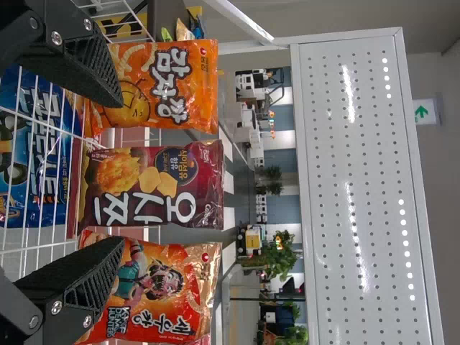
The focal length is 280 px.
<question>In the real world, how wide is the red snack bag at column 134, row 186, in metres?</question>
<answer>About 0.122 m</answer>
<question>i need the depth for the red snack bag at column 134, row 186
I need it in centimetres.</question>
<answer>About 43.1 cm</answer>
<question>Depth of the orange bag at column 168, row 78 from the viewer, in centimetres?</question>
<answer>About 46.9 cm</answer>
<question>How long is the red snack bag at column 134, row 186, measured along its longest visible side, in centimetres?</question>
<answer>About 22.1 cm</answer>
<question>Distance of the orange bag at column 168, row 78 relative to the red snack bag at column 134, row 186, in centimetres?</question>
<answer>About 18.6 cm</answer>
